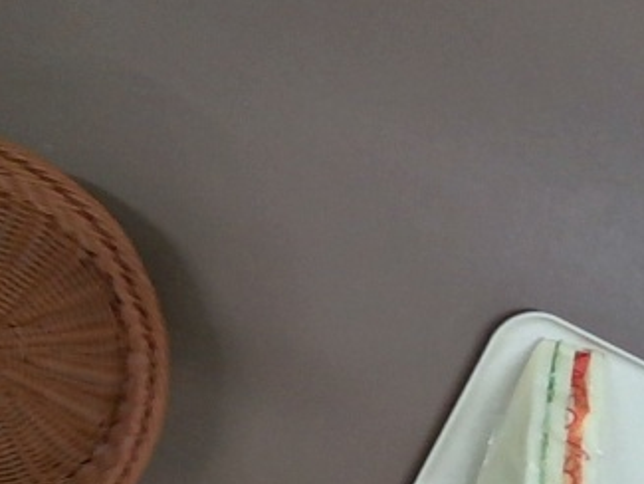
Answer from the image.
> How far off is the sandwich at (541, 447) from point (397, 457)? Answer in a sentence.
A string stretched from point (397, 457) to the sandwich at (541, 447) would measure 11.3cm.
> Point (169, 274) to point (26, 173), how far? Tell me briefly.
Straight-line distance, point (169, 274) to point (26, 173): 11.3cm.
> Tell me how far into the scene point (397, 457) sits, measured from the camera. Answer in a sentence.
The camera is separated from point (397, 457) by 54.2cm.
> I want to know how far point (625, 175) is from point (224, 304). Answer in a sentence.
The Euclidean distance from point (625, 175) to point (224, 304) measures 29.1cm.
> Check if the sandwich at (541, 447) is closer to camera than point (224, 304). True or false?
True
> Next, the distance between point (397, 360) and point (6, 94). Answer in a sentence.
The direct distance between point (397, 360) and point (6, 94) works out to 32.1cm.
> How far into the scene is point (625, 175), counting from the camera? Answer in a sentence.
The picture puts point (625, 175) at a depth of 51.9cm.
